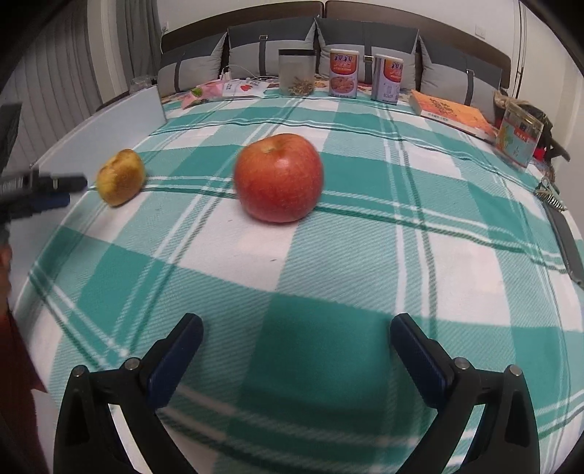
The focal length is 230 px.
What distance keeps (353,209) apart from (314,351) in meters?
0.115

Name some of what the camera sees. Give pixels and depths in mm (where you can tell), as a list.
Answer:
- small carton (519, 139)
- snack bag (219, 90): 419 mm
- red apple (279, 177): 132 mm
- orange book (453, 112): 343 mm
- clear jar (296, 73)

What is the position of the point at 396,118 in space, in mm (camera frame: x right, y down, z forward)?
(183, -240, 327)

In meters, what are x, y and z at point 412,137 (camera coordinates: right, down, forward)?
(0.177, -0.171, 0.275)

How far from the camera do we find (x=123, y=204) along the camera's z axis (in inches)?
7.92

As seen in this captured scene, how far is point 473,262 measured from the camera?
0.453 ft

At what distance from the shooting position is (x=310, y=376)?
0.332 ft

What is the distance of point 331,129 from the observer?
0.917 feet

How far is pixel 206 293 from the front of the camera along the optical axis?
132 millimetres

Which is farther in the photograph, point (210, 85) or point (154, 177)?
point (210, 85)

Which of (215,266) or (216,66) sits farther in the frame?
(216,66)

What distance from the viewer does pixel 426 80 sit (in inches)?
32.17

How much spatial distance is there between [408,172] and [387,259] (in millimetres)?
130

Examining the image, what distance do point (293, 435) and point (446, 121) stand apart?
21.41 inches

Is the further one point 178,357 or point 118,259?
point 118,259

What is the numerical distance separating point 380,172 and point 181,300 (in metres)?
0.212

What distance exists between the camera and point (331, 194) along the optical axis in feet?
0.618

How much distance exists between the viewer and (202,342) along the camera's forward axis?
0.369 ft
